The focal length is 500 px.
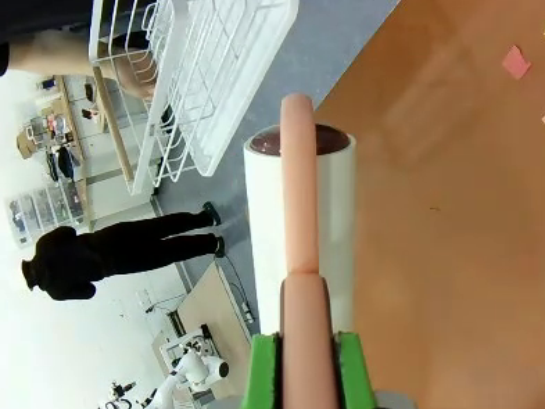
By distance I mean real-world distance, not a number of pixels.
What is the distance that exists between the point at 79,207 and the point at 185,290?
1503 millimetres

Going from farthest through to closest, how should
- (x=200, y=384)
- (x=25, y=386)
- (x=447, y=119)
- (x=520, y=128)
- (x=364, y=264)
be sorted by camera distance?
(x=25, y=386)
(x=200, y=384)
(x=364, y=264)
(x=447, y=119)
(x=520, y=128)

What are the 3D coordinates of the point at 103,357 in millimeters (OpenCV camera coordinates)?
(-1807, 1566, 4921)

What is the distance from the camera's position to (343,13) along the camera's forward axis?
194.5cm

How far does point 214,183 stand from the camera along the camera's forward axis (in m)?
4.07

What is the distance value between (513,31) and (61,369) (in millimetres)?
5275

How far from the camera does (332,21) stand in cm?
202.2

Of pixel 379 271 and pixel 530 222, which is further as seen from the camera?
pixel 379 271

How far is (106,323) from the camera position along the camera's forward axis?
505.7 cm

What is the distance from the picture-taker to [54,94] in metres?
4.87

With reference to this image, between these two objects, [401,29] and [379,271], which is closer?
[401,29]

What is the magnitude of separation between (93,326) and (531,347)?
16.850ft

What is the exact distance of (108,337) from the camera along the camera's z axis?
501.4cm

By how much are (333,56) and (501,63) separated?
5.644 feet

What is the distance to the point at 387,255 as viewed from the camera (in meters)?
0.70

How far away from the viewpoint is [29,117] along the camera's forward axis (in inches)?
197.10

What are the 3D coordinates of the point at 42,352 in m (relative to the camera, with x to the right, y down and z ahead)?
(-2.428, 1.488, 4.703)
